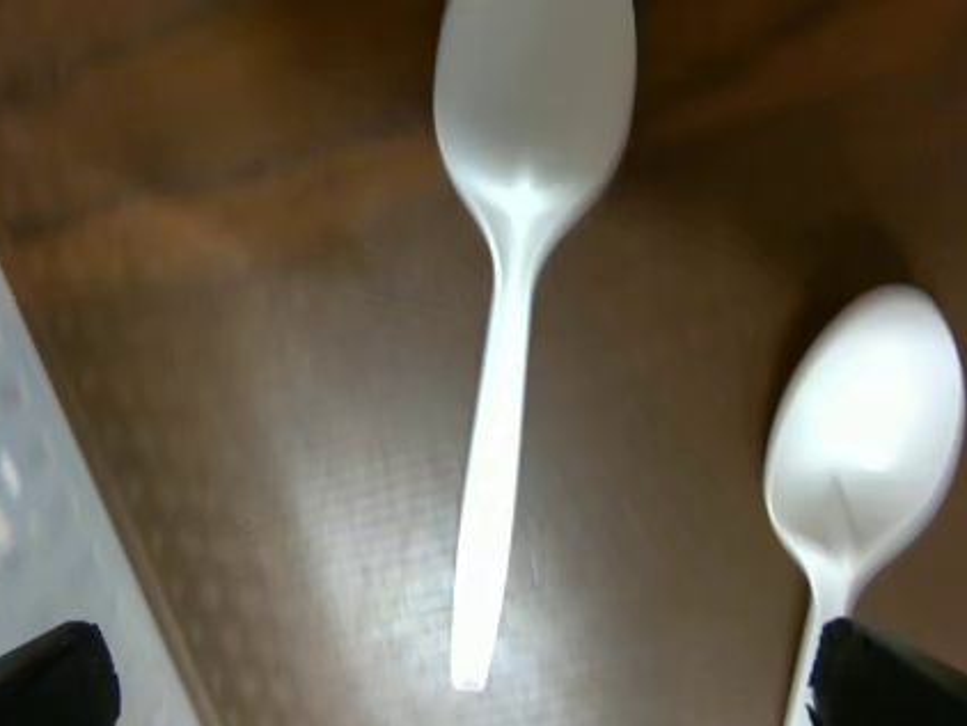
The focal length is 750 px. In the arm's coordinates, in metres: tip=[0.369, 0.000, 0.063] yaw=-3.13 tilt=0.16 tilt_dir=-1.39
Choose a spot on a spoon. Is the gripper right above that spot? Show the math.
Spoon: at (535, 60)
Where the gripper would land: (459, 477)
Offset right in the image ~ 0.014 m
Offset up in the image ~ 0.085 m
Image right, in the arm's axes = (cos(yaw), sin(yaw)) = (cos(-3.13), sin(-3.13)) = (-1.000, -0.012)
Image up, in the arm's axes = (-sin(yaw), cos(yaw)) = (0.012, -1.000)
Move = offset right * image right + offset up * image up = 0.014 * (-1.000, -0.012) + 0.085 * (0.012, -1.000) = (-0.013, -0.085) m
New position = tip + move = (0.369, 0.000) + (-0.013, -0.085) = (0.356, -0.085) m
Length of the move = sqrt((-0.013)**2 + (-0.085)**2) = 0.086 m
Lined up (within 0.02 m)? 0.086 >= 0.02, so no
